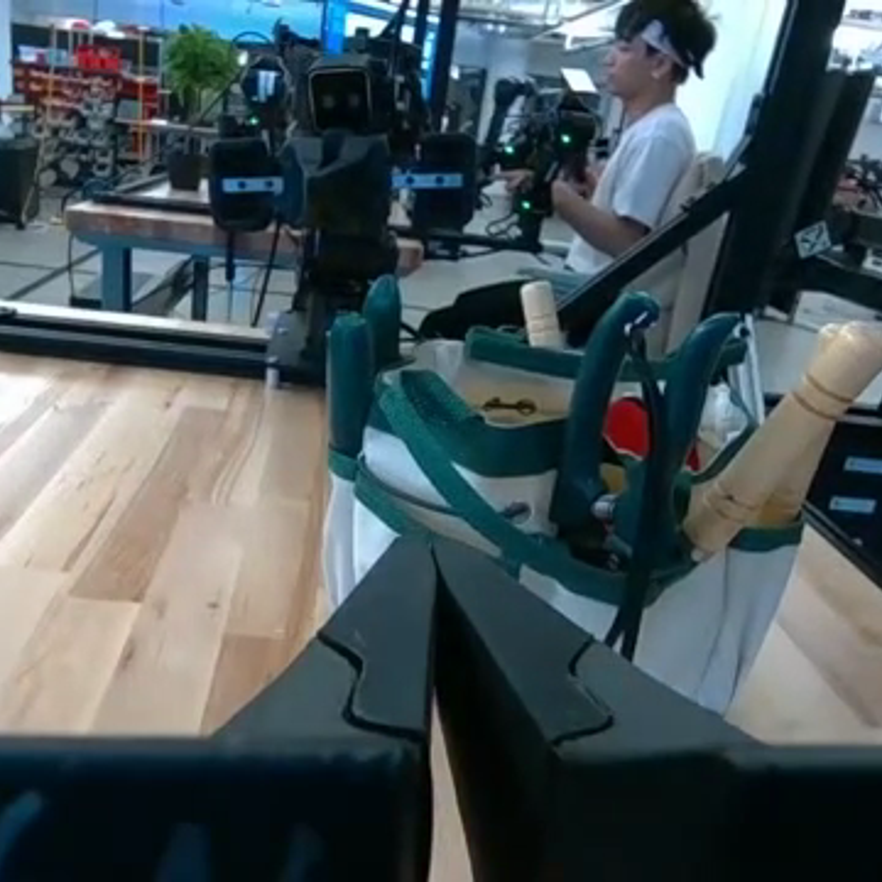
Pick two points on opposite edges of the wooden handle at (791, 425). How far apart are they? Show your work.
Real size ≈ 10.1 cm
Edge pixels: (694, 544), (871, 328)
Apparent size = √((871 - 694)² + (544 - 328)²) = 279 px
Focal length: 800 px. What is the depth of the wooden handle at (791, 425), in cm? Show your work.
Distance from the camera = focal length × real size / apparent size = 800 × 10.1 / 279 = 29.0 cm
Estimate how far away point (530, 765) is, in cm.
6.3
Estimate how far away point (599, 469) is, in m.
0.332
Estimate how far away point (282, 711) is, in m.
0.062
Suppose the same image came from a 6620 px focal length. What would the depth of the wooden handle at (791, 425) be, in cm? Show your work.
Distance from the camera = focal length × real size / apparent size = 6620 × 10.1 / 279 = 239.6 cm
